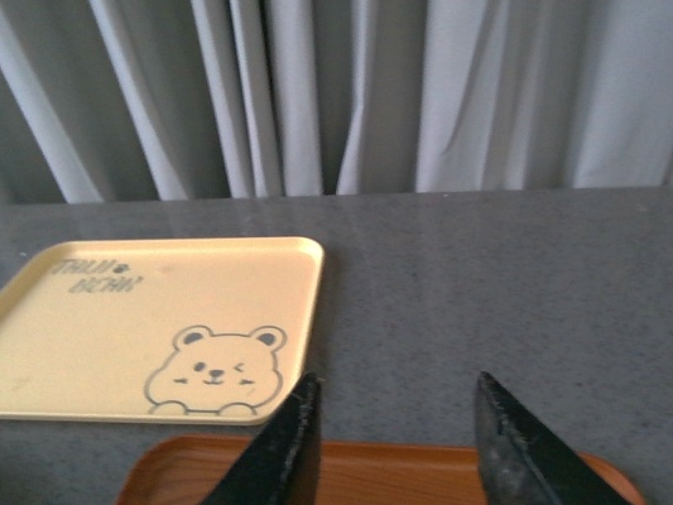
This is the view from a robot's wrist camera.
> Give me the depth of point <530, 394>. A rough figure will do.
35 centimetres
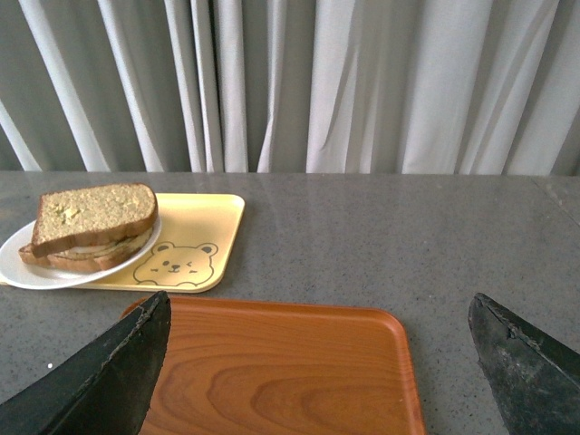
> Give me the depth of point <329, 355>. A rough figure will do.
36 centimetres
